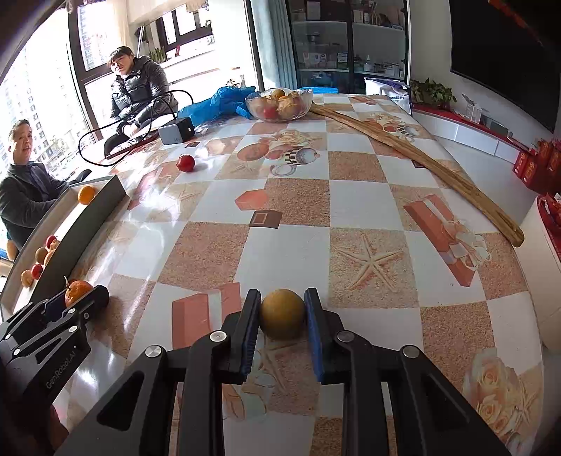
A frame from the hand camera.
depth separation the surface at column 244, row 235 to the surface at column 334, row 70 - 1123 mm.
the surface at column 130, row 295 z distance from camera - 139 mm.
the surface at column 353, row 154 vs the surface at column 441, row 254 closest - The surface at column 441, row 254.
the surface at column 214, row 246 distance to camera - 165 mm.
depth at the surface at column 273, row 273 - 143 mm.
